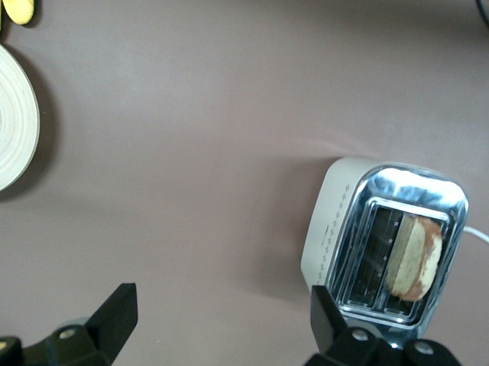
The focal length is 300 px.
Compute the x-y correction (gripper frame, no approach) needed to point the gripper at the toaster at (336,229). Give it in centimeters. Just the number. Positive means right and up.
13.5, -3.0
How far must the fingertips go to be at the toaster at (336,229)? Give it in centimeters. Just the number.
27.2
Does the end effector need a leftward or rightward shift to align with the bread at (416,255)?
right
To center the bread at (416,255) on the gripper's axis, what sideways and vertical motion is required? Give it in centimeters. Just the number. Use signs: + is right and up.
22.1, -5.0
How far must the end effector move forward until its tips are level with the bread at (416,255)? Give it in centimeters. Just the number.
18.8
